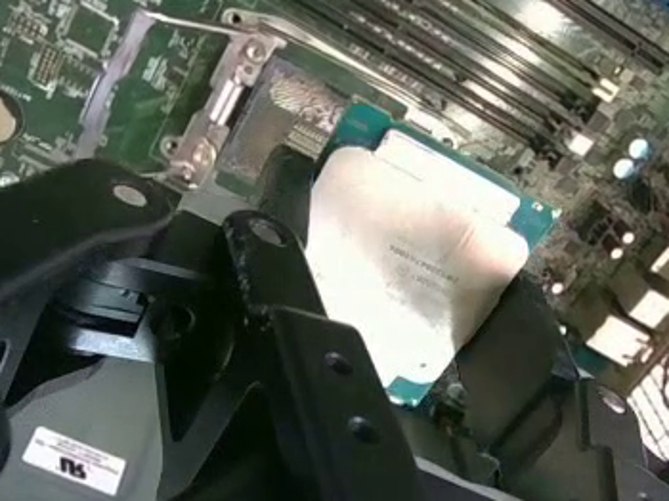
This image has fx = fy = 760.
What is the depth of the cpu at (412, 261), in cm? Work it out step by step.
Actual size ≈ 4.2 cm
Edges: (312, 189), (486, 314)
Size in the image = √((486 - 312)² + (314 - 189)²) = 214 px
Distance = focal length · actual size / size in the image = 760 · 4.2 / 214 = 14.9 cm
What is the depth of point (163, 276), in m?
0.103
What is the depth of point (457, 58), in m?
0.287
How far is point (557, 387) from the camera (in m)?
0.124
